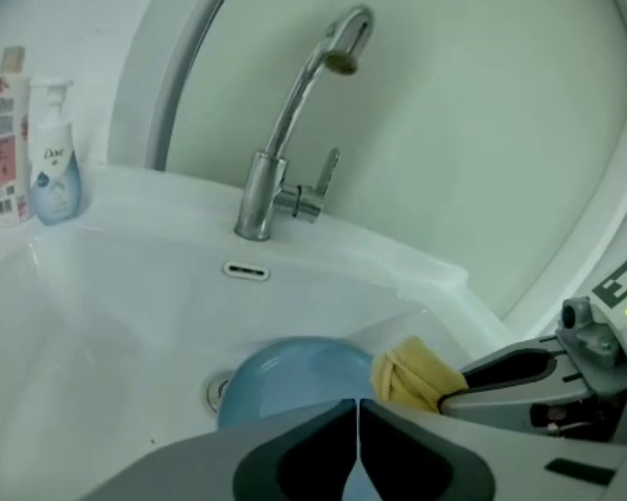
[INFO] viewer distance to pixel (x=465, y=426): 4.8 cm
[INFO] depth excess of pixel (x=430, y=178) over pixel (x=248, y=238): 18.6 cm
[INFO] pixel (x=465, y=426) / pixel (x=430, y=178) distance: 53.6 cm
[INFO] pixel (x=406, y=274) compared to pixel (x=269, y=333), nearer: pixel (x=269, y=333)
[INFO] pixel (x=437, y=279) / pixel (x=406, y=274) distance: 10.7 cm
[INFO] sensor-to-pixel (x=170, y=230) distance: 23.9 cm
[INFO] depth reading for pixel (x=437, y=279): 41.9 cm
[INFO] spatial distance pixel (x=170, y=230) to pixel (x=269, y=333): 18.3 cm
